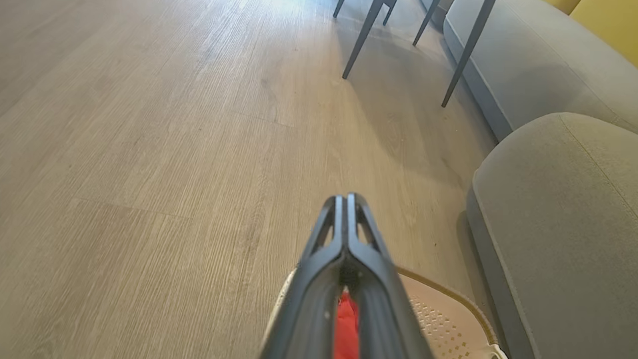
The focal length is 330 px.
Say the depth of the point at (401,21). Reply in plain English.
Answer: Depth: 1592 mm.
Tell me how much more distant the point at (67,37) is than the point at (118,138). Reply in plain English.
Answer: The gap is 147 mm.
i need the depth for the point at (282,174)
Reply in plain English.
Answer: Roughly 715 mm from the viewpoint.
Along the viewing direction, how far away is the point at (19,30)? Reply in plain English.
Answer: The camera is 775 mm from the point at (19,30).
How far would I have to move to get from the point at (282,174) to the point at (349,178) in a straight line? Reply in plain English.
Answer: That's roughly 155 mm.
Now find how far the point at (401,21) is from the point at (154,306). Reply in plain English.
Answer: roughly 1622 mm
camera to the point at (349,178) distance pls
Reply in plain English.
Answer: I'd say 760 mm.
What's the camera's distance to the point at (154,306)? Reply in plain English.
Answer: Depth: 482 mm.
